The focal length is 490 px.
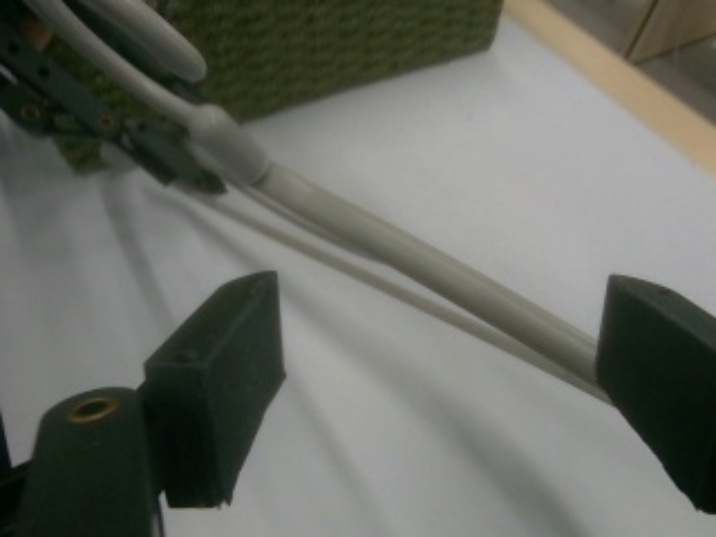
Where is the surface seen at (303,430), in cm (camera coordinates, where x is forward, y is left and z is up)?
(25.4, 2.8, -8.4)

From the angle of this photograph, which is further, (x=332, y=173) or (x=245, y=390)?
(x=332, y=173)

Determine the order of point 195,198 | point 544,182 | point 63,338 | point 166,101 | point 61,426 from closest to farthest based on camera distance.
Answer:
point 61,426 < point 166,101 < point 63,338 < point 195,198 < point 544,182

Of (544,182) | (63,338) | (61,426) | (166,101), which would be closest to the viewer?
(61,426)

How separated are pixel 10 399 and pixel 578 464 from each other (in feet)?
0.968

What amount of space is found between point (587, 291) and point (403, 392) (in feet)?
0.464

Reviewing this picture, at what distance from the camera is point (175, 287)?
0.300m

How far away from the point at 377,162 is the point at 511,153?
0.109m

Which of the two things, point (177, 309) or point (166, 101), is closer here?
point (166, 101)

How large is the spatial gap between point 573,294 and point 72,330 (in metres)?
0.300

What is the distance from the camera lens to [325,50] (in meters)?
0.373

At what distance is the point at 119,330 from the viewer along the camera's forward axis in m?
0.284

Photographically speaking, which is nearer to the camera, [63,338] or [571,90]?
[63,338]

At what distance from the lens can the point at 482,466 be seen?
0.805 feet

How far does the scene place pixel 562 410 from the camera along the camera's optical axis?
0.262m

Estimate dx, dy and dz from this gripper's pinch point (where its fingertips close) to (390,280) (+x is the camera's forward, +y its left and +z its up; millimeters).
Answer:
(195, -4, -1)

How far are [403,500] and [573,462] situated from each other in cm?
9.2

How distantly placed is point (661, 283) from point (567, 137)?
0.147m

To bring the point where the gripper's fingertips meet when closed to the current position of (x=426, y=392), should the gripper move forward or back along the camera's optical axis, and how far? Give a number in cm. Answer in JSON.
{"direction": "forward", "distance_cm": 15.6}

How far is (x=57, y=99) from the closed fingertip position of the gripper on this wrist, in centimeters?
15.8

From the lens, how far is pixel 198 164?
201 mm

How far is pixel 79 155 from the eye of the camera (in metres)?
0.337

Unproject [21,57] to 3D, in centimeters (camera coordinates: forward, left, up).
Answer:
(18.0, 11.8, 7.5)

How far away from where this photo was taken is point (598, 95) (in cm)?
43.1

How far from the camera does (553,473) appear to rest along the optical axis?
244mm

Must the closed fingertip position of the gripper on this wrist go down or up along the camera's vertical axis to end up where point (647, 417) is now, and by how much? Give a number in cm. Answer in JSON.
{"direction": "down", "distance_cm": 2.0}

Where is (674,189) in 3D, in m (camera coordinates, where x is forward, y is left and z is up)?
(0.365, -0.250, 0.063)
